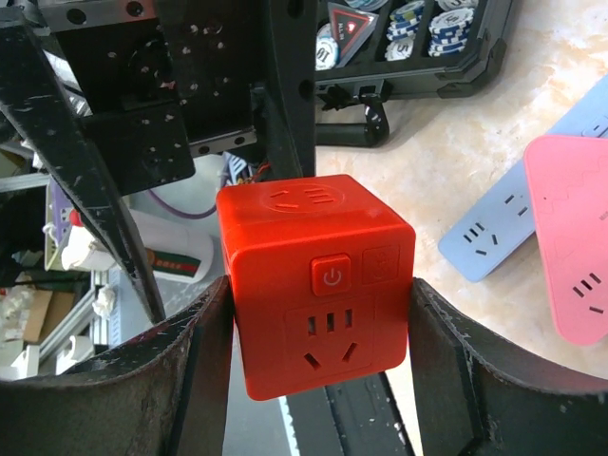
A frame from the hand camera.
[request] Is the spot at pixel (537, 370) or the spot at pixel (423, 38) the nearer one?
[reply] The spot at pixel (537, 370) is closer.
[request] how far away is the spot at pixel (512, 31) from the camera in this shot
Report lengths in mm.
[reply] Around 356 millimeters.
[request] camera distance: the spot at pixel (566, 393) less than the spot at pixel (290, 44)?
[reply] Yes.
[request] How far back from the lens is the spot at pixel (494, 340)? Report lengths in mm.
[reply] 88 millimeters from the camera.
